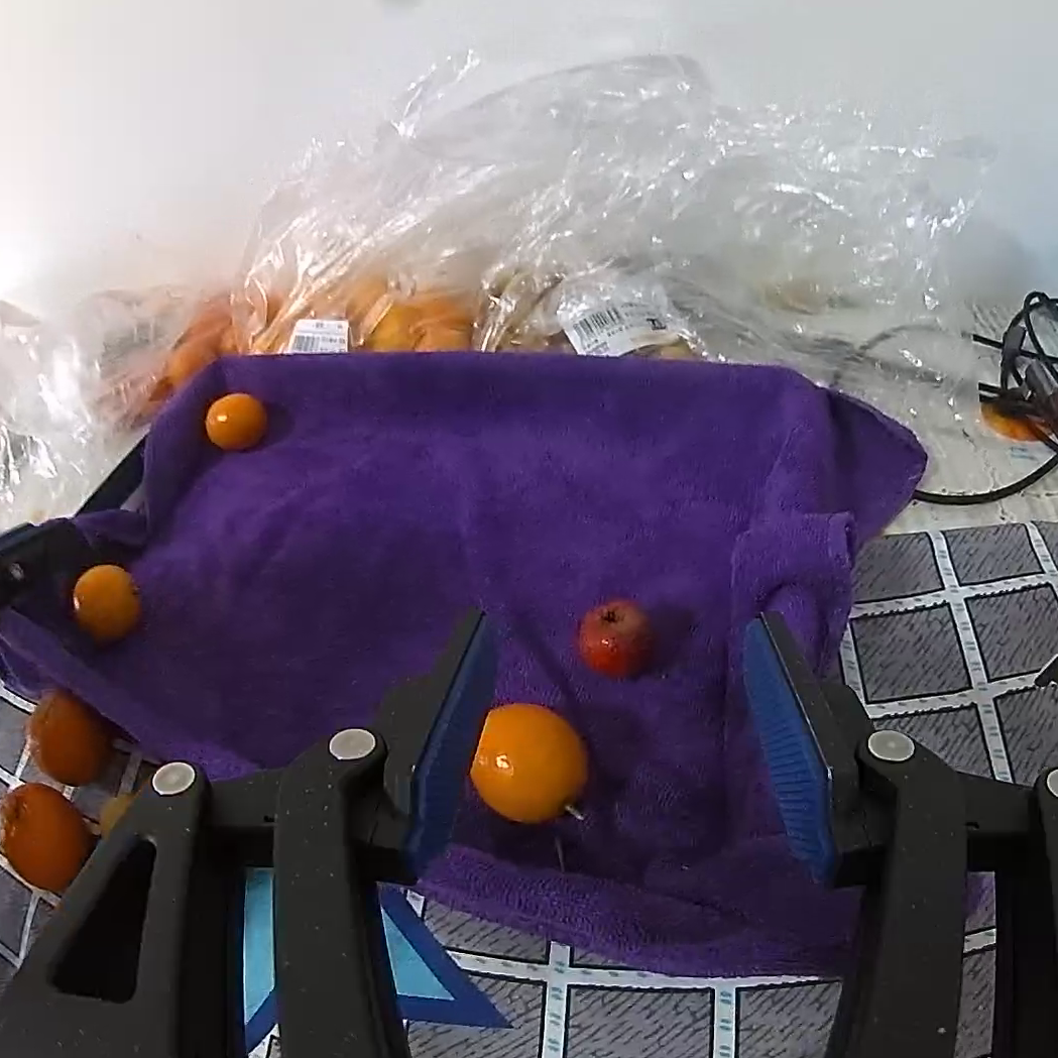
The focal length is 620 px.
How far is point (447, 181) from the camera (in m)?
0.332
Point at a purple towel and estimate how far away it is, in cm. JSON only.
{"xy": [303, 571], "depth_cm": 22.8}
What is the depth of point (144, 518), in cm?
24.6
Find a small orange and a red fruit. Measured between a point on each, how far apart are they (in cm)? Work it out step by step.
Small orange: pixel (526, 771), depth ≈ 14.0 cm
Red fruit: pixel (616, 634), depth ≈ 17.7 cm
Offset in the image plane ≈ 3.4 cm
Depth offset = 17.7 - 14.0 = 3.7 cm
Total distance = √(offset in the image plane² + depth offset²) = √(3.4² + 3.7²) = 5.0 cm
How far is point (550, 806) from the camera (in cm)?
13.8
